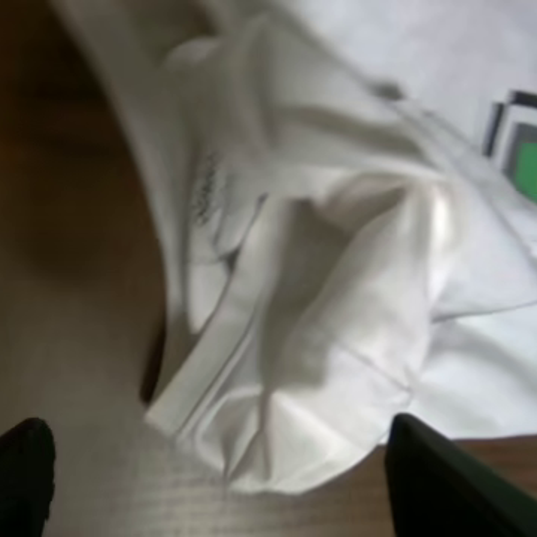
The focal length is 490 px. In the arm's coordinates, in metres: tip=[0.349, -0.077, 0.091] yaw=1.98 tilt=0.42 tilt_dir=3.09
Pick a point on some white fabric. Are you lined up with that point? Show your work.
White fabric: at (363, 254)
Going straight down, the gripper lands at: (157, 333)
Gap right in the image ≈ 0.063 m
Gap up in the image ≈ 0.034 m
Image right, in the arm's axes = (cos(yaw), sin(yaw)) = (cos(1.98), sin(1.98)) = (-0.398, 0.917)
Image up, in the arm's axes = (-sin(yaw), cos(yaw)) = (-0.917, -0.398)
Move = gap right × image right + gap up × image up = 0.063 × (-0.398, 0.917) + 0.034 × (-0.917, -0.398) = (-0.056, 0.044) m
Goal = tip + move = (0.349, -0.077) + (-0.056, 0.044) = (0.293, -0.033) m
Distance to move = √((-0.056)² + 0.044²) = 0.071 m
Lined up (within 0.02 m)? 0.071 ≥ 0.02, so no
